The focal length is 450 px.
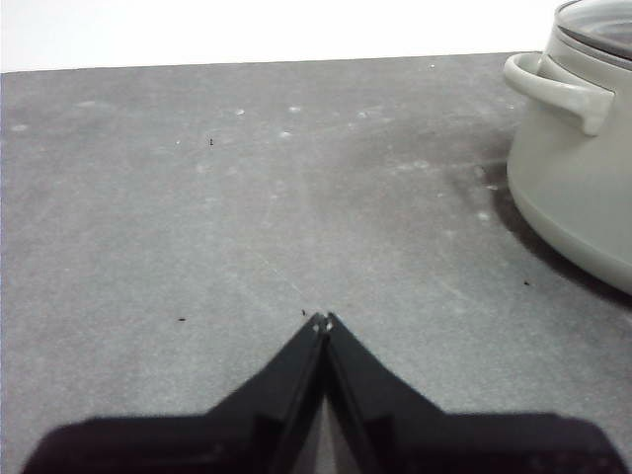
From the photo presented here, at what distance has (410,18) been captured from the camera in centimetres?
69.6

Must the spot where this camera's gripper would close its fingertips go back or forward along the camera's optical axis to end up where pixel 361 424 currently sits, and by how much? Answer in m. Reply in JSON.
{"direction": "back", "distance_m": 0.057}

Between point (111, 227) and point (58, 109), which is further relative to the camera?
point (58, 109)

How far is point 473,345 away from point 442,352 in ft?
0.06

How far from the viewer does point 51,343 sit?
9.83 inches

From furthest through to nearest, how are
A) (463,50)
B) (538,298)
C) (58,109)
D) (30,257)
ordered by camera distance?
1. (463,50)
2. (58,109)
3. (30,257)
4. (538,298)

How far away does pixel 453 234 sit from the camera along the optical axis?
335 mm

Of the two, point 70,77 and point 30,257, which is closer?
point 30,257

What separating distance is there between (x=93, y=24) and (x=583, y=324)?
27.43 inches

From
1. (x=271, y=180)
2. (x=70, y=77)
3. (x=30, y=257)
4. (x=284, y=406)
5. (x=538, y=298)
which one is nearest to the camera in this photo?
(x=284, y=406)

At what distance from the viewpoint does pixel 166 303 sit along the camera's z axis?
275 millimetres

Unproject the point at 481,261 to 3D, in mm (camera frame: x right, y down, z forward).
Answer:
(109, 16, 311)

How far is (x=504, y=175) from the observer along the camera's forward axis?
0.41 m

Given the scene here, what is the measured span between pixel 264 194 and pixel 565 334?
24.3cm

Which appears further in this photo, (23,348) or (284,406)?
(23,348)

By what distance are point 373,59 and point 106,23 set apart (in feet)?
1.28

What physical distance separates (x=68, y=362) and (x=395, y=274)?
198 mm

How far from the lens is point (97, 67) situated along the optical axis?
25.96 inches

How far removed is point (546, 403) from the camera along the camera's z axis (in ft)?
0.73

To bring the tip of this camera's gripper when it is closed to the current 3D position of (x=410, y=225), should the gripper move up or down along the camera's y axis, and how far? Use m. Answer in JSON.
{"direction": "up", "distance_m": 0.036}

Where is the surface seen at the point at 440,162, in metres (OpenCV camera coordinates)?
(0.112, -0.072, 0.428)

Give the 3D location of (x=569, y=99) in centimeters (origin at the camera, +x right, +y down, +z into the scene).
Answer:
(12.9, -7.3, 23.6)

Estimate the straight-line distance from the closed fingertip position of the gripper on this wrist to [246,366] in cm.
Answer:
12.1

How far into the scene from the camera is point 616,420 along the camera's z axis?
0.22m

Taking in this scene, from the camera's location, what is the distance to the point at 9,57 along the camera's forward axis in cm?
63.8

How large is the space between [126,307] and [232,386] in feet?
0.30

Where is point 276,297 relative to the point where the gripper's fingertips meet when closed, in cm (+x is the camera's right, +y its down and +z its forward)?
(-3.0, 1.1, 14.7)
